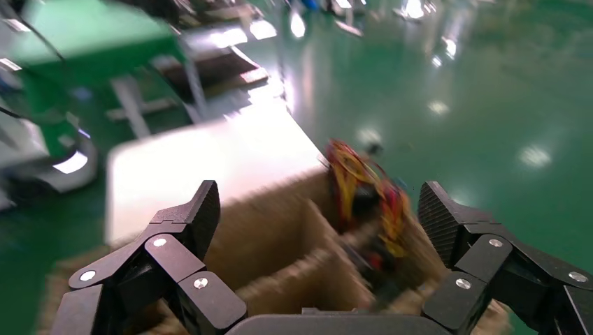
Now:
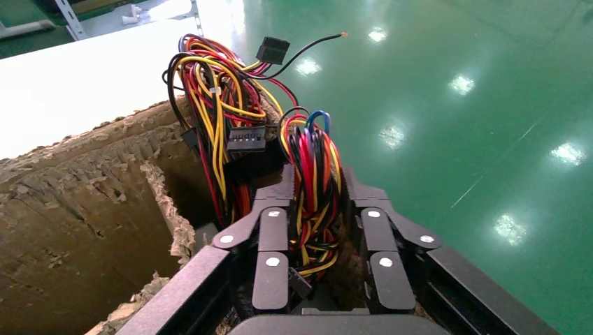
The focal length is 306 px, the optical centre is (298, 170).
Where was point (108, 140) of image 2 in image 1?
[292, 186]
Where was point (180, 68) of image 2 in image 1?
[331, 155]
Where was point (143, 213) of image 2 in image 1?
[293, 227]
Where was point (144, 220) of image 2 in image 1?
[292, 232]
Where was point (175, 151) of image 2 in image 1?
[317, 195]
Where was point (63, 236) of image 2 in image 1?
[258, 233]
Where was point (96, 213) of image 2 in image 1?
[274, 223]
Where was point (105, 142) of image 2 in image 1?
[291, 187]
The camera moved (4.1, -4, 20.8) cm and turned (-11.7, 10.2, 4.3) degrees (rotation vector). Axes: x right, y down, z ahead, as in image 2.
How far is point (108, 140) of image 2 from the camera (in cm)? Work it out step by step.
In image 1: (292, 186)
Lens distortion: small
Without the rotation = (292, 186) rotated by (11.7, -10.2, -4.3) degrees = (235, 125)
Disparity in x = 235 - 108 = 127 px
Pixels from centre = 235 - 298 = -63 px
Depth = (focal length × move right - pixels from centre × move ahead) / disparity = (306 × 4.1 - (-63) × 20.8) / 127 = (1254.6 - (-1310.4)) / 127 = 2565 / 127 = 20.2 cm
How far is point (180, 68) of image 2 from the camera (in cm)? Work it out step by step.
In image 1: (331, 155)
Lens distortion: small
Without the rotation = (331, 155) rotated by (11.7, -10.2, -4.3) degrees = (273, 90)
Disparity in x = 273 - 180 = 93 px
Pixels from centre = 273 - 298 = -25 px
Depth = (focal length × move right - pixels from centre × move ahead) / disparity = (306 × 4.1 - (-25) × 20.8) / 93 = (1254.6 - (-520)) / 93 = 1774.6 / 93 = 19.1 cm
